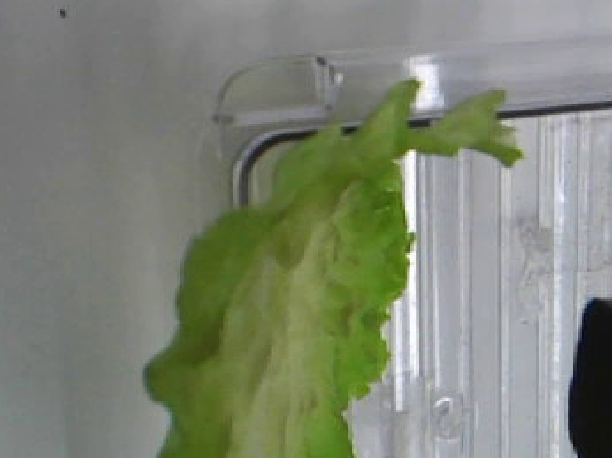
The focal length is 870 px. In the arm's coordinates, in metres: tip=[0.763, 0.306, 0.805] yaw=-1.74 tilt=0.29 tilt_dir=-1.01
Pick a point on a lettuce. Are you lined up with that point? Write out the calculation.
Lettuce: pixel (290, 285)
Spot straight below the gripper: (228, 364)
Offset right in the image ≈ 0.018 m
Offset up in the image ≈ 0.001 m
Image right, in the arm's axes = (cos(yaw), sin(yaw)) = (cos(-1.74), sin(-1.74)) = (-0.168, -0.986)
Image up, in the arm's axes = (-sin(yaw), cos(yaw)) = (0.986, -0.168)
Move = offset right * image right + offset up * image up = 0.018 * (-0.168, -0.986) + 0.001 * (0.986, -0.168) = (-0.002, -0.018) m
Target = tip + move = (0.763, 0.306) + (-0.002, -0.018) = (0.761, 0.288) m
Distance to move = sqrt((-0.002)^2 + (-0.018)^2) = 0.018 m
Lined up (within 0.02 m)? 0.018 < 0.02, so yes
